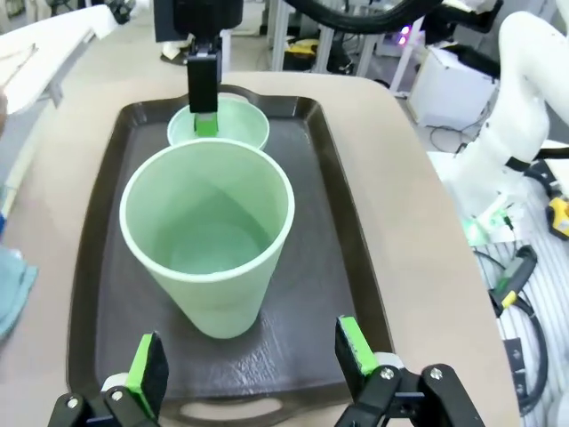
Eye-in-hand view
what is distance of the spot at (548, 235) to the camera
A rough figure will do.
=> 57 cm.
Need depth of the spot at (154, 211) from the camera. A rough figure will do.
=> 19 cm.
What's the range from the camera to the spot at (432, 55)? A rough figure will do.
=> 165 cm.
